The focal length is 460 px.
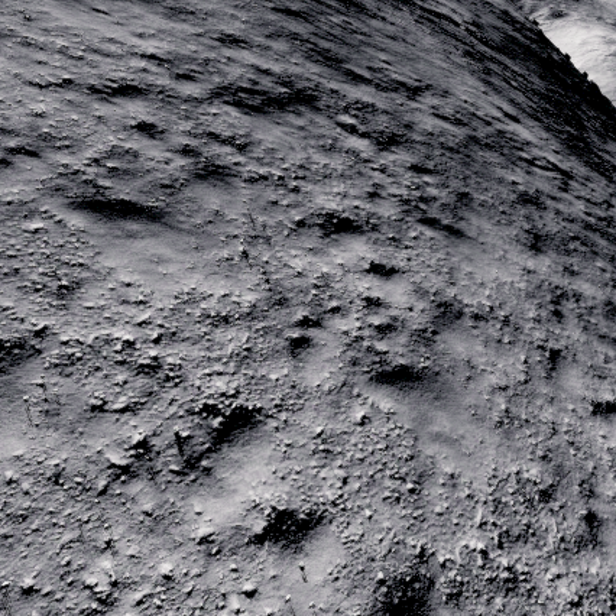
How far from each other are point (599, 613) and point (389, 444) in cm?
269

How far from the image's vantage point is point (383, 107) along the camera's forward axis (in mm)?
11583

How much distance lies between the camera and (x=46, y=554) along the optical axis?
10.9ft

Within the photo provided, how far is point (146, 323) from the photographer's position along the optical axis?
481 centimetres

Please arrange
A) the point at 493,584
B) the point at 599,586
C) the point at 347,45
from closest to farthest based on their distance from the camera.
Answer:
the point at 493,584 → the point at 599,586 → the point at 347,45

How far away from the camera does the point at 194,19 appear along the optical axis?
1003cm

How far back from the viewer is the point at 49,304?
14.7 ft

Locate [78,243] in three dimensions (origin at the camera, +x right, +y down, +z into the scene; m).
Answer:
(-2.55, -0.73, 5.09)

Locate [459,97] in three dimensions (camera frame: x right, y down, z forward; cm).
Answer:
(511, -715, 1537)

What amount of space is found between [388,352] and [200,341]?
2.44 metres

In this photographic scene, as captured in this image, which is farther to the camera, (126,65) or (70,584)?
(126,65)

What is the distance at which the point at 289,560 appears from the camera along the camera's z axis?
3941mm

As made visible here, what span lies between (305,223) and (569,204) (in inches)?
417

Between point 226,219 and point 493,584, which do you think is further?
point 226,219

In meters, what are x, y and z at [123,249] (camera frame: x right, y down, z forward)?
(-2.14, -0.69, 5.30)

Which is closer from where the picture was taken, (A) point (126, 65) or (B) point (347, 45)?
(A) point (126, 65)

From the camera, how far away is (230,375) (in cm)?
483

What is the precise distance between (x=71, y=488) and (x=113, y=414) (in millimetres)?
665

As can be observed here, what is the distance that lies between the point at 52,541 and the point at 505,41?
31.4 m

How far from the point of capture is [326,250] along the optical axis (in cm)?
686

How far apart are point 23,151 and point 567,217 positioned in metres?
13.1

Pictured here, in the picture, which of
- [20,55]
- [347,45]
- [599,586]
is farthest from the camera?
[347,45]

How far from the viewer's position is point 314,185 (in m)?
7.82
